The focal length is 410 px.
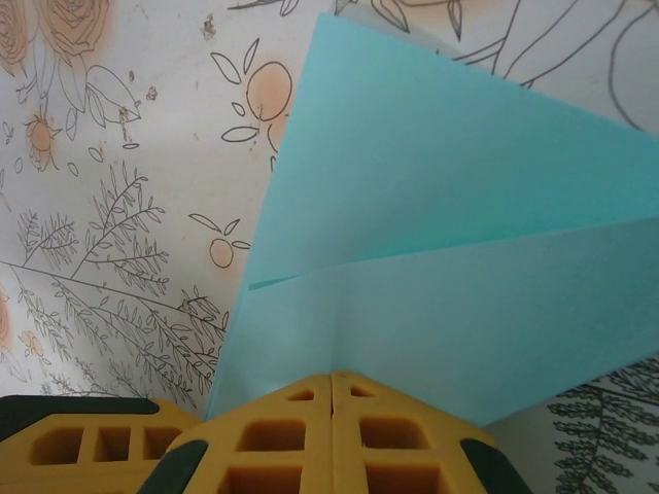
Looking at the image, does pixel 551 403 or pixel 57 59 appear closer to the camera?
pixel 551 403

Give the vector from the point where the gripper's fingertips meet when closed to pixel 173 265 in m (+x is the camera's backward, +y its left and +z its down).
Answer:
(-0.023, 0.046, -0.029)

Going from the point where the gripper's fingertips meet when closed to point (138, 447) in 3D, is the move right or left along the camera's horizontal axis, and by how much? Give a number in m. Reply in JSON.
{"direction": "left", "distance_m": 0.048}

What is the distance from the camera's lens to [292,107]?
0.273ft

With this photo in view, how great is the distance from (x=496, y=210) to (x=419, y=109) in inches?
0.84

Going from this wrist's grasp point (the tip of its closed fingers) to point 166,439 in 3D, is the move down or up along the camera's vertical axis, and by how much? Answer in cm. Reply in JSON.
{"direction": "down", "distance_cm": 1.9}

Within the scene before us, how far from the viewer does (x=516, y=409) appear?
71 mm

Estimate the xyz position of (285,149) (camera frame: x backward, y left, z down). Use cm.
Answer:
(-8.6, 0.9, -2.0)

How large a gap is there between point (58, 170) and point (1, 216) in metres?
0.060

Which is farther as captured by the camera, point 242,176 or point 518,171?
point 242,176

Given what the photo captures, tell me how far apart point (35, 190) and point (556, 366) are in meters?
0.177

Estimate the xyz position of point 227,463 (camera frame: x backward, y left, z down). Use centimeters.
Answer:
(-5.8, 1.5, 3.2)

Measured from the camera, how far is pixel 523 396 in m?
0.069

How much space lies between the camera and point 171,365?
0.130 metres

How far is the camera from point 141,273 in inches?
4.99

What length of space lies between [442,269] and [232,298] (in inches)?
2.29

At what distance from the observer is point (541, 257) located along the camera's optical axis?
2.48 inches

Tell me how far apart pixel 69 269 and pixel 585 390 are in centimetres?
16.5

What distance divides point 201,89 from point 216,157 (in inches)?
0.65

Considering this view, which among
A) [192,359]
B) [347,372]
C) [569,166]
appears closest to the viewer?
[569,166]

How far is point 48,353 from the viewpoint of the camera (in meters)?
0.181

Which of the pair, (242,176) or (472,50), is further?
(242,176)

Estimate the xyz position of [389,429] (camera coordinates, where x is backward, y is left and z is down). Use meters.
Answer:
(-0.073, -0.011, 0.033)

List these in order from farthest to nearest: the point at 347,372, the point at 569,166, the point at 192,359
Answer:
the point at 192,359
the point at 347,372
the point at 569,166

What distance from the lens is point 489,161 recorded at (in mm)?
64

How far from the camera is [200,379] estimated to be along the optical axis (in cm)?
12.3

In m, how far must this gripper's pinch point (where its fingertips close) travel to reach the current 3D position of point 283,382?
0.014
